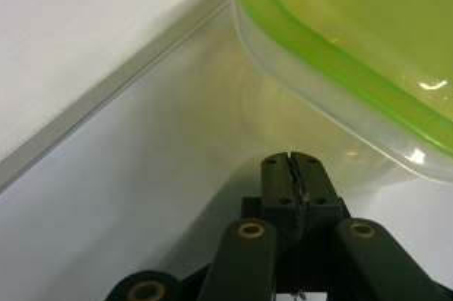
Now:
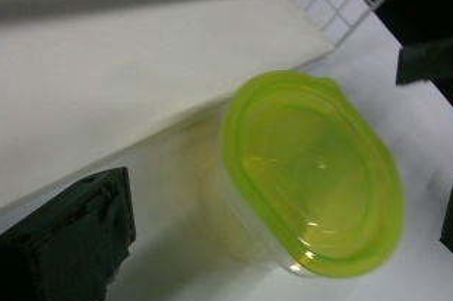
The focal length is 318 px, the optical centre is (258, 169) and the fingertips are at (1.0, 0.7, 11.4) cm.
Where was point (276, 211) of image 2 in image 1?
[361, 62]
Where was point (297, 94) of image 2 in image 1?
out of view
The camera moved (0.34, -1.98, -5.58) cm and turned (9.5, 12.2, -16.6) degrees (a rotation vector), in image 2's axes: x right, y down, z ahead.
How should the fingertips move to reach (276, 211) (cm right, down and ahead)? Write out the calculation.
Match in image 1: (361, 62)
Lens distortion: small
Without the rotation = (361, 62) rotated by (-9.5, -12.2, 16.6) degrees = (305, 143)
Shift in y = 143 − 211 = -68 px
Pixels from centre = 143 − 169 = -26 px
Depth = (focal length × move down − pixels from centre × move ahead) ÷ shift = (318 × (-1.98) − (-26) × (-5.58)) ÷ (-68) = (-629.64 − 145.08) ÷ (-68) = -774.72 ÷ (-68) = 11.4 cm
Right of the camera = (x − centre x) × depth ÷ focal length = (276 − 258) × 11.4 ÷ 318 = 0.6 cm
Down from the camera = (y − centre y) × depth ÷ focal length = (211 − 169) × 11.4 ÷ 318 = 1.5 cm
Offset = (right, down, depth) − fingertips = (0.6, 1.5, 11.4) − (1.0, 0.7, 11.4) = (-0.4, 0.8, 0.0) cm
Would the fingertips close on that exact spot? yes
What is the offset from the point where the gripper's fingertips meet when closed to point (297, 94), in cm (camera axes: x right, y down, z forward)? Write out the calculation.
Match in image 1: out of view, so can't triangulate
Depth ≈ 16.5 cm
Right of the camera = (x − centre x) × depth ÷ focal length = (297 − 258) × 16.5 ÷ 318 = 2.0 cm
Down from the camera = (y − centre y) × depth ÷ focal length = (94 − 169) × 16.5 ÷ 318 = -3.9 cm
Offset = (right, down, depth) − fingertips = (2.0, -3.9, 16.5) − (1.0, 0.7, 11.4) = (1.0, -4.6, 5.1) cm
Would the fingertips close on that exact spot? no
